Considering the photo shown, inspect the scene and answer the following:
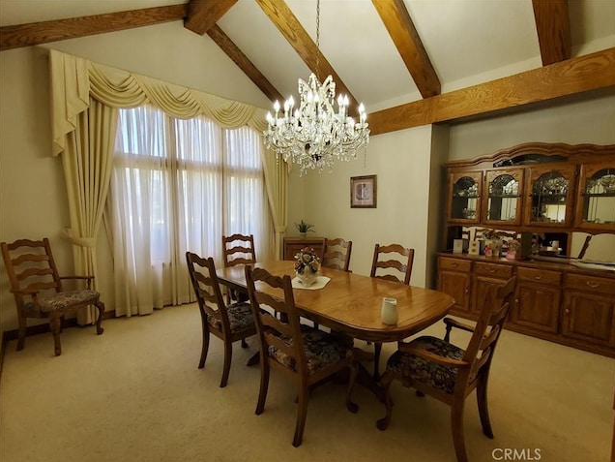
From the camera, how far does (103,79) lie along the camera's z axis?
314 centimetres

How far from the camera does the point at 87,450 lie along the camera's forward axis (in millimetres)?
1641

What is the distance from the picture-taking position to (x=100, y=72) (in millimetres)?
3127

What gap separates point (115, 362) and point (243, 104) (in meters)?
3.54

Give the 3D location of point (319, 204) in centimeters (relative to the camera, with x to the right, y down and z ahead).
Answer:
(21, -46, 520)

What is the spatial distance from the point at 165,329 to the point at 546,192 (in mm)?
4322

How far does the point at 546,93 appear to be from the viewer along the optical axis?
2804mm

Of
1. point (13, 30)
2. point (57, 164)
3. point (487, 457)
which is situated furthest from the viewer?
point (57, 164)

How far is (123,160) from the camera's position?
3.41 m

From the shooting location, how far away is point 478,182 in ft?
11.5

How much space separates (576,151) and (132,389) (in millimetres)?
4399

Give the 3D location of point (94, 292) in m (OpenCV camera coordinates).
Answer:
(-2.18, 0.63, 3.00)

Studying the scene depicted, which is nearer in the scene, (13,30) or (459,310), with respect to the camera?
(13,30)

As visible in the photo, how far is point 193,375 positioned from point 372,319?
1.61m

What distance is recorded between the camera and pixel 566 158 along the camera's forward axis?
2.93 m

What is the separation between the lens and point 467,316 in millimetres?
3481

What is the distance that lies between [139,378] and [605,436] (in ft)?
10.4

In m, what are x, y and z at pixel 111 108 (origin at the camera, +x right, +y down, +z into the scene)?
(-2.16, -1.35, 3.25)

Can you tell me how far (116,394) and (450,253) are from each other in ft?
12.0

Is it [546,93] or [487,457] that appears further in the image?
[546,93]

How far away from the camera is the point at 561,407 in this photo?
201 cm

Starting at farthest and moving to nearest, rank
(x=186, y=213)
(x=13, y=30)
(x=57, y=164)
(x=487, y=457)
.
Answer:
(x=186, y=213) → (x=57, y=164) → (x=13, y=30) → (x=487, y=457)

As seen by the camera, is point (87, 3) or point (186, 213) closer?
point (87, 3)
